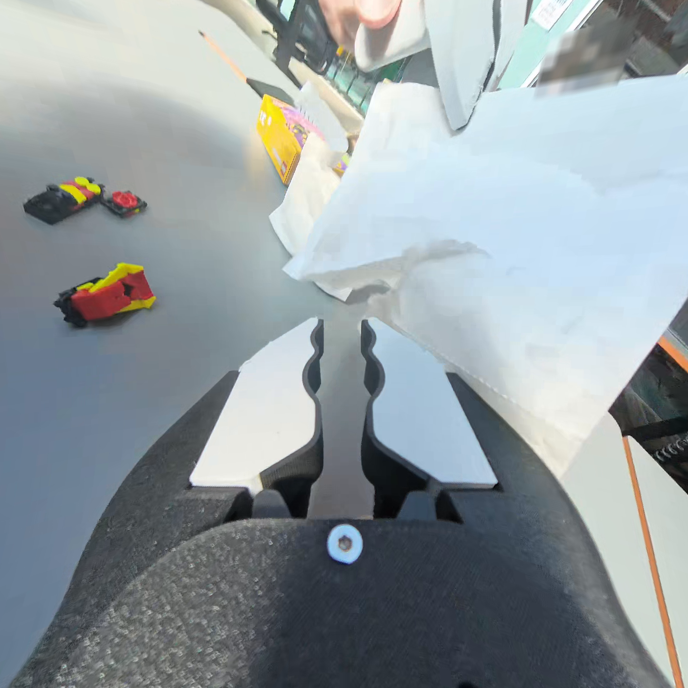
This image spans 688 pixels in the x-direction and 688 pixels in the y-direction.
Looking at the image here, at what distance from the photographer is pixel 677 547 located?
41.6 cm

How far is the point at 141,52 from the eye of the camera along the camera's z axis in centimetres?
38.0

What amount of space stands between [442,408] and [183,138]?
1.340 ft

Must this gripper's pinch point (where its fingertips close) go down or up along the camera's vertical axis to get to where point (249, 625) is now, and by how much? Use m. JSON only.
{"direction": "down", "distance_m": 0.050}

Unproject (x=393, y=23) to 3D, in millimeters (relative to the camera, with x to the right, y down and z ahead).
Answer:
(21, -135, 122)

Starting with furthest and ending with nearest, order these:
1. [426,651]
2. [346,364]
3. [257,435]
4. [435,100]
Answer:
1. [346,364]
2. [435,100]
3. [257,435]
4. [426,651]

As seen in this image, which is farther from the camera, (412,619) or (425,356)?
(425,356)

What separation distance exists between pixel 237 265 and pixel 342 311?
113 mm

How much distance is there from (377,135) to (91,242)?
0.209 meters

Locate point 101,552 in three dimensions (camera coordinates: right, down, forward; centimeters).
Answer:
(-4.3, 3.7, 5.1)

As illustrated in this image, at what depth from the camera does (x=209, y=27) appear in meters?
0.559

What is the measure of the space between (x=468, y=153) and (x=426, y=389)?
3.81 inches

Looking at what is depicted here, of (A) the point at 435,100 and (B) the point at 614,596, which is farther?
(A) the point at 435,100

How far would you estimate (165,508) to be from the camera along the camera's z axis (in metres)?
0.058

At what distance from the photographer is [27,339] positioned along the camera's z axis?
0.519ft

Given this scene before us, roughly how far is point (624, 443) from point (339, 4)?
727mm

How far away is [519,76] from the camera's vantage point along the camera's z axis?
2.790 metres

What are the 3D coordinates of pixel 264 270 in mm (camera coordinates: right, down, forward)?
(-78, -72, 282)

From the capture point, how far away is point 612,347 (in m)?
0.077

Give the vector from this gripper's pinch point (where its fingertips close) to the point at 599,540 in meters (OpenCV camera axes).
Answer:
(0.294, 0.235, 0.188)

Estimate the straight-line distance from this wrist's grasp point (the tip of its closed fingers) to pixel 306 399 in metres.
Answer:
0.066

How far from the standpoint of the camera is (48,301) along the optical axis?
17.3cm

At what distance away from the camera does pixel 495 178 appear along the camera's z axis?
105 mm

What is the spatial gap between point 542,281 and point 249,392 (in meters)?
0.096

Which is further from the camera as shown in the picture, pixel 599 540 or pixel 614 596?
pixel 599 540

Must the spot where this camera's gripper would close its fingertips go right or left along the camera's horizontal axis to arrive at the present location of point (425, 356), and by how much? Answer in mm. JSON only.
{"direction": "right", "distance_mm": 29}

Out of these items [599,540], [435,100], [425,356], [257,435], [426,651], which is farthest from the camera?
[599,540]
